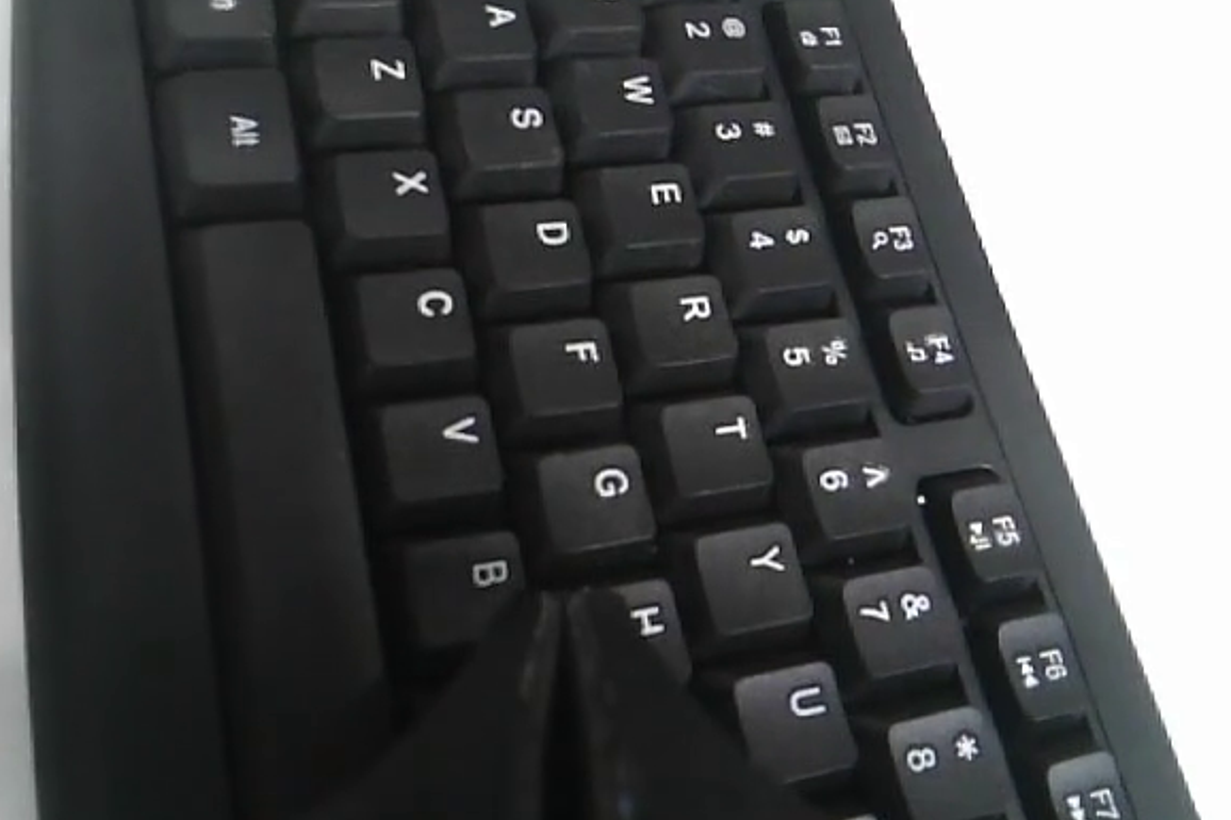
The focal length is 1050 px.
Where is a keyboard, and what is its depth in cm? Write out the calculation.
Position in the image: (452, 288)
Edge pixels: (22, 470), (1063, 470)
Size in pixels = 1063 - 22 = 1041 px
Actual size ≈ 14.3 cm
Distance from the camera = focal length · actual size / size in pixels = 1050 · 14.3 / 1041 = 14.4 cm
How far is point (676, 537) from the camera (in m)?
0.138
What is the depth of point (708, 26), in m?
0.168
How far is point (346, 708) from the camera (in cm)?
12.1
